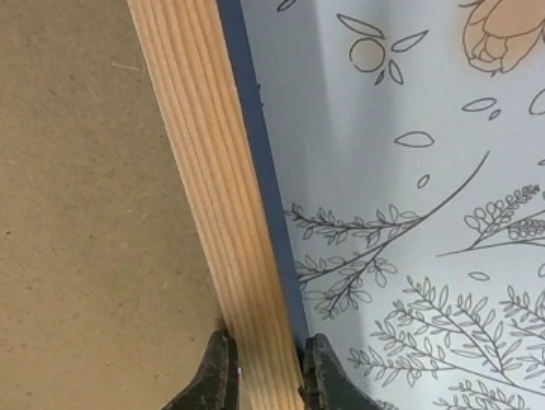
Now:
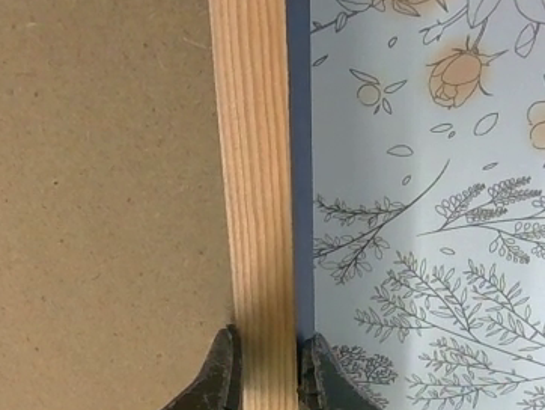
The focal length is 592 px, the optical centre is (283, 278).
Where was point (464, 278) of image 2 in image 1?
[500, 309]
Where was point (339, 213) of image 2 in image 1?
[325, 227]
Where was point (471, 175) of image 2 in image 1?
[521, 173]
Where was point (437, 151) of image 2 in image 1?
[471, 139]
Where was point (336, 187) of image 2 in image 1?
[319, 193]
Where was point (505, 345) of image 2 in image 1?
out of view
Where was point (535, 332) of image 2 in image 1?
out of view
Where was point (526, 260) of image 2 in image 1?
out of view
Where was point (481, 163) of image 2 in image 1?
[536, 156]
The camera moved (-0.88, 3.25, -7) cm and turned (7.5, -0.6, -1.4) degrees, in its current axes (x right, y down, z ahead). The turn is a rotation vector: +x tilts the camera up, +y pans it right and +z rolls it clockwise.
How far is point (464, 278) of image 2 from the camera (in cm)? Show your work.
In image 1: (500, 309)
Lens distortion: small
Without the rotation = (500, 309) rotated by (-7.5, 0.6, 1.4) degrees = (509, 393)
Parallax in y = 393 - 278 = 115 px
Pixels from centre = 393 - 278 = 115 px
Depth = (focal length * move down - pixels from centre * move ahead) / parallax = (592 * 3.25 - 115 * (-7)) / 115 = (1924 - (-805)) / 115 = 2729 / 115 = 23.7 cm
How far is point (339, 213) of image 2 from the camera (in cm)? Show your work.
In image 1: (325, 227)
Lens distortion: small
Without the rotation = (325, 227) rotated by (-7.5, 0.6, 1.4) degrees = (331, 306)
Parallax in y = 306 - 213 = 93 px
Pixels from centre = 306 - 278 = 28 px
Depth = (focal length * move down - pixels from centre * move ahead) / parallax = (592 * 3.25 - 28 * (-7)) / 93 = (1924 - (-196)) / 93 = 2120 / 93 = 22.8 cm
